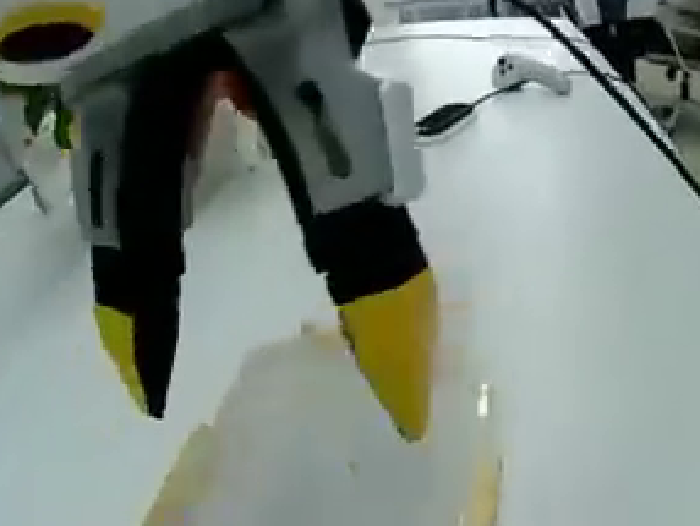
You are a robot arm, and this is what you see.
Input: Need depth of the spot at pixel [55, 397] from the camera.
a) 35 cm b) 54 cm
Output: a)
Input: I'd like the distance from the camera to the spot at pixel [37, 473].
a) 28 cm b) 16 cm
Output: a)
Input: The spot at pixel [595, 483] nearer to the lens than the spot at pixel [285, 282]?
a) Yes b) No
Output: a)
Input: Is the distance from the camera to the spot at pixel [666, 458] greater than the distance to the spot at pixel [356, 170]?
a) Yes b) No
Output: a)
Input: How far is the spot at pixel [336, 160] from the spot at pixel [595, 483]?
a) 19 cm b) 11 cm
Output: a)
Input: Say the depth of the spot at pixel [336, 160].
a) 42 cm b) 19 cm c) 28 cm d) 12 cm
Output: d)
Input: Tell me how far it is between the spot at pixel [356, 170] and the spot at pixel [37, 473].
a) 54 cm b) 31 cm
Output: b)
